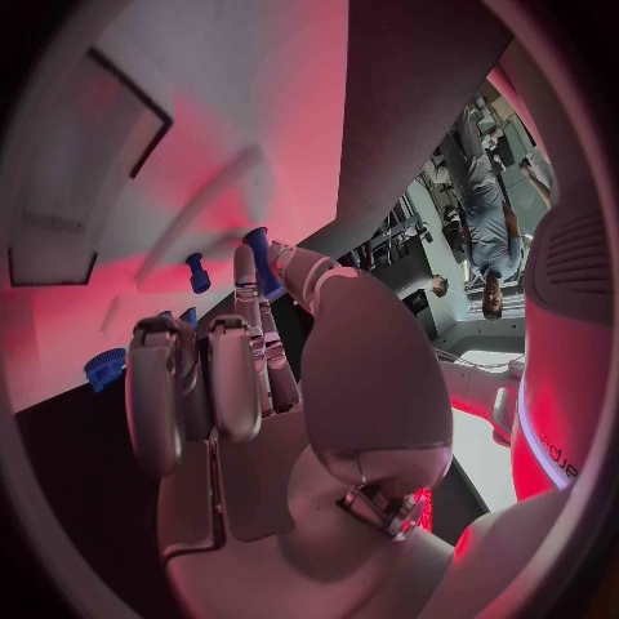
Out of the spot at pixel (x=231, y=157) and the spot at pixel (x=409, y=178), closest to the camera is the spot at pixel (x=231, y=157).
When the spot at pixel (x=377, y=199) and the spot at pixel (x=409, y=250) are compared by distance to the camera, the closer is the spot at pixel (x=377, y=199).
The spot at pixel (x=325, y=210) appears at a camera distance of 18 cm.
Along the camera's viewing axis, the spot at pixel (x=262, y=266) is 12 cm out.
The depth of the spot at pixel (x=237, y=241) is 13 cm.
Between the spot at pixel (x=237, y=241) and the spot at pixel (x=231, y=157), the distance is 6 cm.
